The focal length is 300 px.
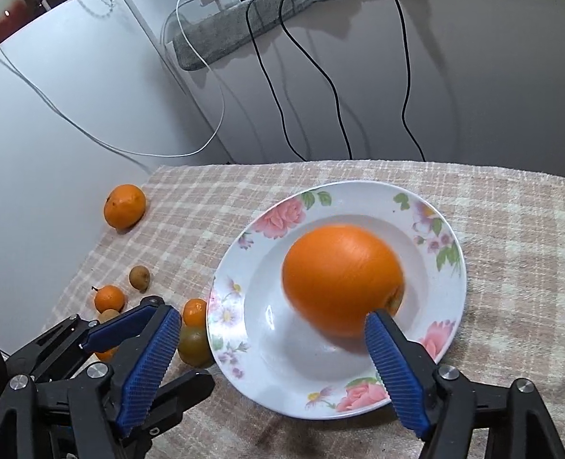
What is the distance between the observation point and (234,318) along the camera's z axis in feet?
0.662

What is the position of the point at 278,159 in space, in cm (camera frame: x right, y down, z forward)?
(-0.8, -14.8, 61.2)

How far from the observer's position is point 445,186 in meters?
0.230

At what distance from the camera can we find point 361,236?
0.165 metres

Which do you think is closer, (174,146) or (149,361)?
(149,361)

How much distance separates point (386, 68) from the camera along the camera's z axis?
0.354 meters

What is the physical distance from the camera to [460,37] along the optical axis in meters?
0.261

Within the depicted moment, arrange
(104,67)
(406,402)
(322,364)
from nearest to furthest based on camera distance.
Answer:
(406,402) < (322,364) < (104,67)

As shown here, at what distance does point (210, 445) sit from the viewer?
0.160 meters

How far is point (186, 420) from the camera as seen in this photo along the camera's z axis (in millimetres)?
178

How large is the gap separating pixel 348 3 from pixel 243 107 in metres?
0.298

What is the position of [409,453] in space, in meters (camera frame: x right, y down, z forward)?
(0.072, 0.123, 0.117)

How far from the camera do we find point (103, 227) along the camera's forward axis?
0.449 m

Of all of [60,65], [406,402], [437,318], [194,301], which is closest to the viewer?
[406,402]

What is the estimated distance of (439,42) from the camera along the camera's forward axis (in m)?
0.283

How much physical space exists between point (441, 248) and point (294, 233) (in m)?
0.117

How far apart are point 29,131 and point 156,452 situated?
462 millimetres

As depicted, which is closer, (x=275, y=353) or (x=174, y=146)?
(x=275, y=353)

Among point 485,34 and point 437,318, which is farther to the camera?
point 485,34

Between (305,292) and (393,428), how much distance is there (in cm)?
9.8

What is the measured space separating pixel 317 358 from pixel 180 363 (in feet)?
0.386

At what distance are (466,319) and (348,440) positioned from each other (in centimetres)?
10.3

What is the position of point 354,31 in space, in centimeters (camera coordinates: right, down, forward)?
(10.0, -26.8, 32.8)
